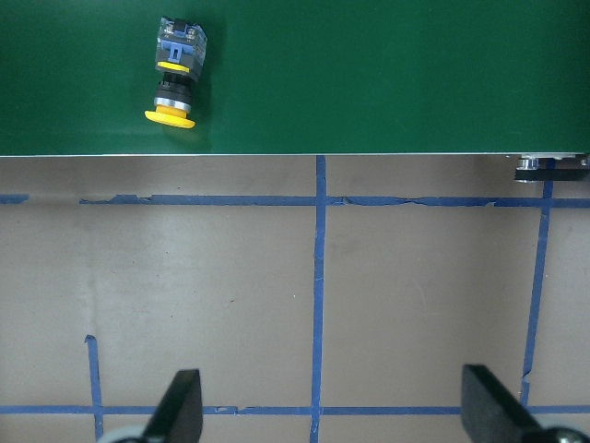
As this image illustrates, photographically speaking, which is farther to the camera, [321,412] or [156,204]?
[321,412]

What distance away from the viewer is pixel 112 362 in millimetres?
472

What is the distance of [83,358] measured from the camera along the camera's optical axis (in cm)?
47.1

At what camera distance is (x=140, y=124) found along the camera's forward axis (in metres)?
0.36

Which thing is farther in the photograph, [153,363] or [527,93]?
[153,363]

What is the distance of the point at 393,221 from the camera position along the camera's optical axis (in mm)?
451

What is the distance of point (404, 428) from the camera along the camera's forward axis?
48.9 cm

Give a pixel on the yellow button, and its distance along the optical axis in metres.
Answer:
(175, 83), 0.340 metres

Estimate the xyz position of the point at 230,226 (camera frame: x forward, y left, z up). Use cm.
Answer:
(44.9, 7.0, -0.5)

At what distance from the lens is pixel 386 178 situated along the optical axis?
443 millimetres

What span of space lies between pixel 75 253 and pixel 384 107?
1.136 ft

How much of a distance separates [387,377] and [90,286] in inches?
13.33

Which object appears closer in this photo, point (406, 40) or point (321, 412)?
point (406, 40)

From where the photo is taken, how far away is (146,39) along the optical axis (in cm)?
35.1

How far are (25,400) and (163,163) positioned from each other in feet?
1.02

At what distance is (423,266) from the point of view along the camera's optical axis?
18.06 inches

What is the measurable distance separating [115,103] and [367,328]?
333 millimetres

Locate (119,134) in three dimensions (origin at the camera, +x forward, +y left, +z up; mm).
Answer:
(360, 149, 73)
